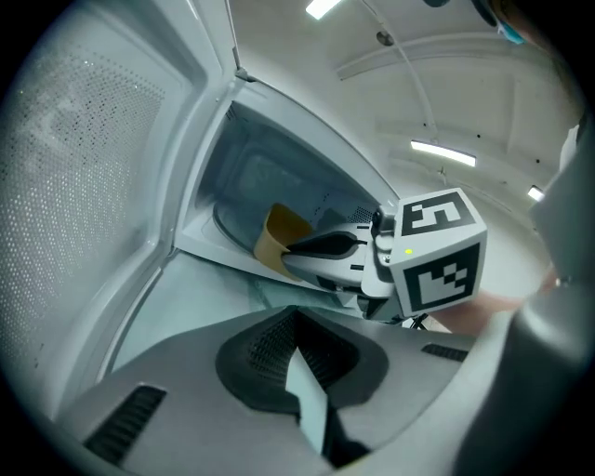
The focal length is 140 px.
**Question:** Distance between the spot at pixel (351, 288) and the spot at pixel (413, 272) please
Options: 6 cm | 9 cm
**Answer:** 6 cm

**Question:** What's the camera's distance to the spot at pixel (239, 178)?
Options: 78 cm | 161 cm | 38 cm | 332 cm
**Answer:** 38 cm

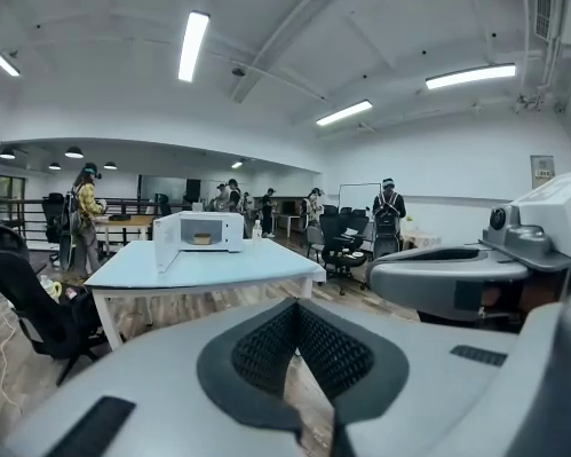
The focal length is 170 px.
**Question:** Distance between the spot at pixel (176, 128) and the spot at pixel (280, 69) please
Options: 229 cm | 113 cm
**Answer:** 229 cm

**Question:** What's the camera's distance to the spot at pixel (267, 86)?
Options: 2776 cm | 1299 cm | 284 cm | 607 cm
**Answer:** 284 cm

